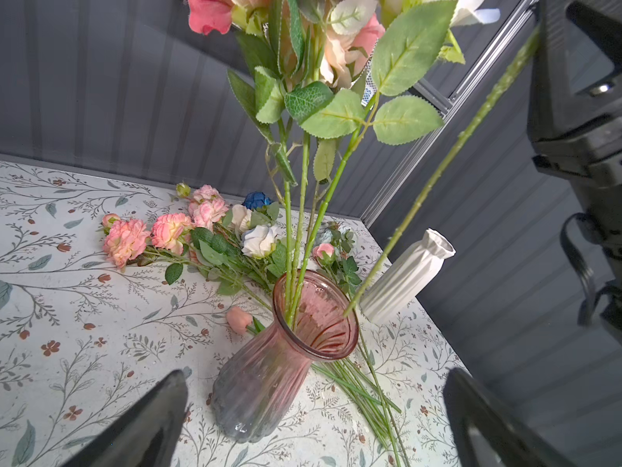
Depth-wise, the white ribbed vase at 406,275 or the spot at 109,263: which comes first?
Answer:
spot at 109,263
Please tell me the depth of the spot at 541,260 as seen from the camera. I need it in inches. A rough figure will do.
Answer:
25
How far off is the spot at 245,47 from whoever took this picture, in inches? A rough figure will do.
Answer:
7
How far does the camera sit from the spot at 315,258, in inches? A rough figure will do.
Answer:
27
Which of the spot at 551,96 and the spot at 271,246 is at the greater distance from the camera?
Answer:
spot at 271,246
